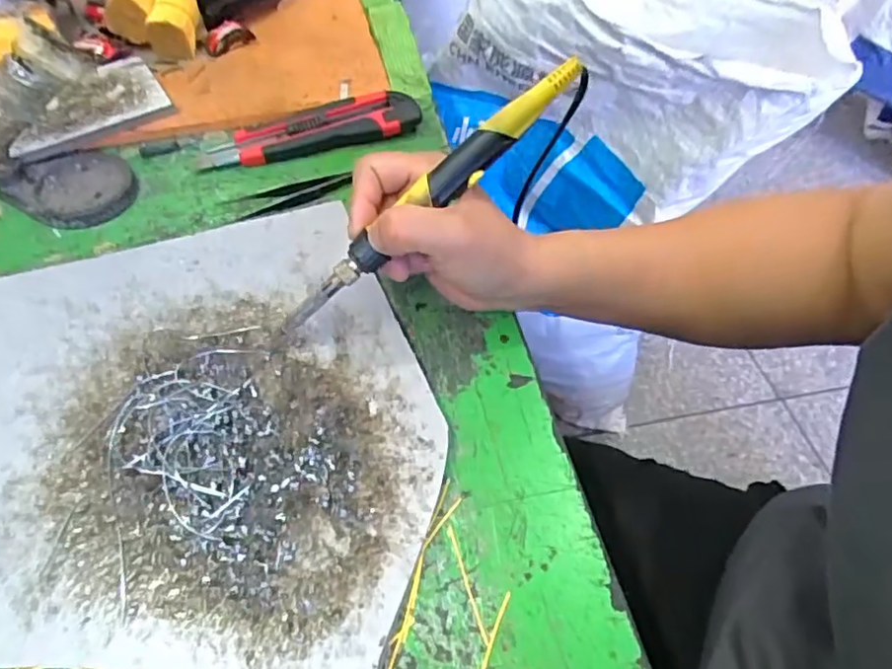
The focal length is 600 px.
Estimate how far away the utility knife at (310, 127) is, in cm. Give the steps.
Edge pixels: (200, 157), (421, 108)
Real size parallel to the image plane ≈ 16.7 cm
Apparent size = sqrt((421 - 200)^2 + (157 - 108)^2) = 226 px
Distance from the camera = focal length * real size / apparent size = 600 * 16.7 / 226 = 44.3 cm
